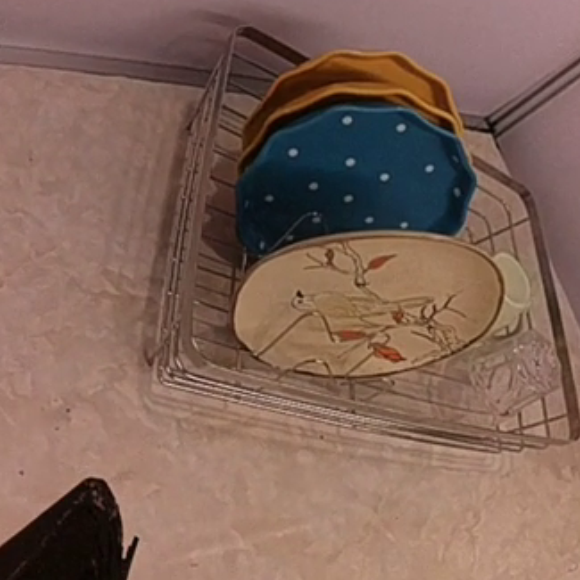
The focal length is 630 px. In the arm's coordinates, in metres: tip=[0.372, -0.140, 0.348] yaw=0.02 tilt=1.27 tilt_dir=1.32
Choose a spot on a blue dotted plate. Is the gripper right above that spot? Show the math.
Blue dotted plate: pixel (352, 166)
Where the gripper would land: (19, 576)
Error right in the image: about 0.146 m
Error up in the image: about 0.321 m
Image right, in the arm's axes = (cos(yaw), sin(yaw)) = (cos(0.02), sin(0.02)) = (1.000, 0.020)
Image up, in the arm's axes = (-sin(yaw), cos(yaw)) = (-0.020, 1.000)
Move = error right * image right + error up * image up = 0.146 * (1.000, 0.020) + 0.321 * (-0.020, 1.000) = (0.140, 0.324) m
Goal = tip + move = (0.372, -0.140) + (0.140, 0.324) = (0.512, 0.184) m
Length of the move = sqrt(0.140^2 + 0.324^2) = 0.353 m
Lined up (within 0.02 m)? 0.353 >= 0.02, so no
